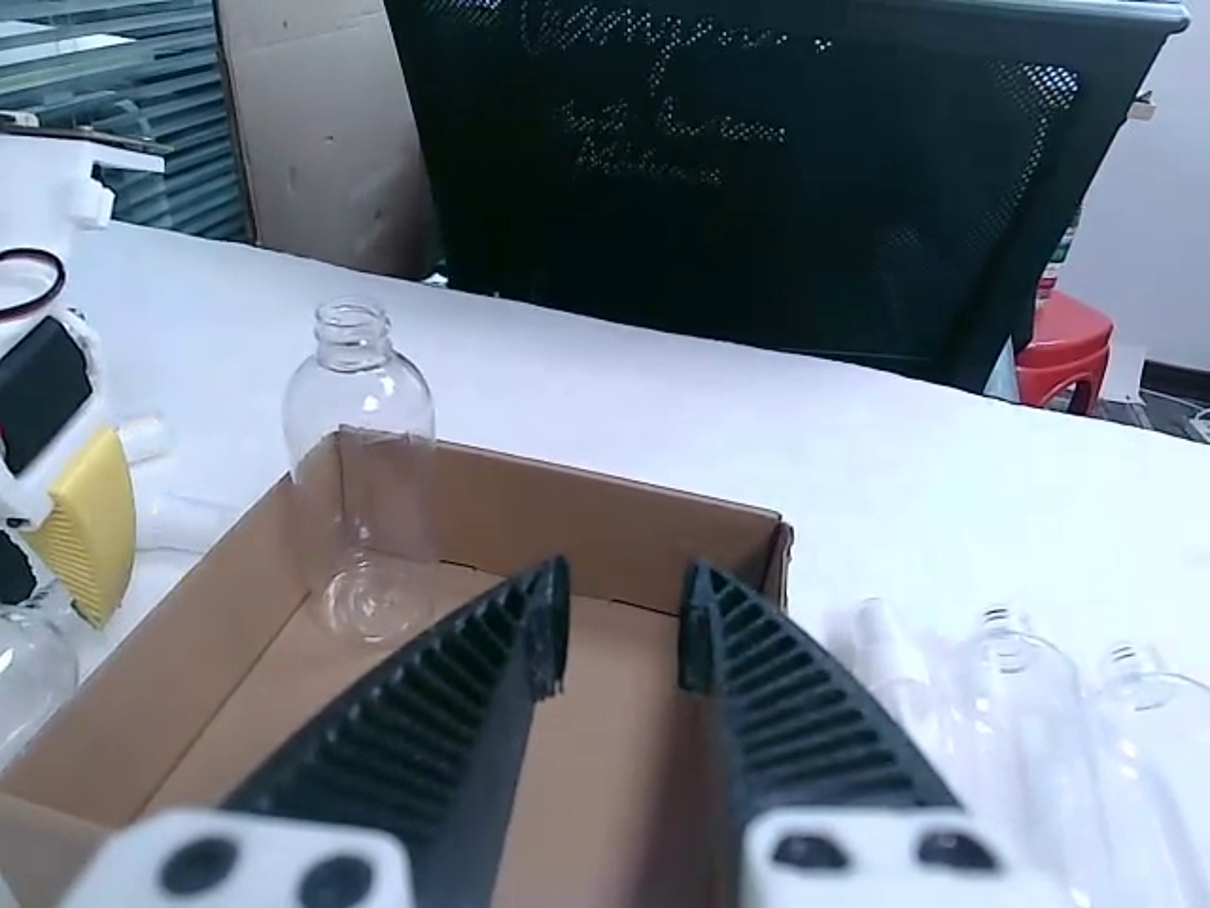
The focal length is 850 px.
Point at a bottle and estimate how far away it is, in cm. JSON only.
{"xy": [360, 401], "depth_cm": 25.9}
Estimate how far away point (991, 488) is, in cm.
44.3
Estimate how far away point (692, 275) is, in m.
0.695
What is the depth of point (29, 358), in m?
0.195
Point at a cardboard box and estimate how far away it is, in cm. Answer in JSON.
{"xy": [229, 666], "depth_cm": 28.3}
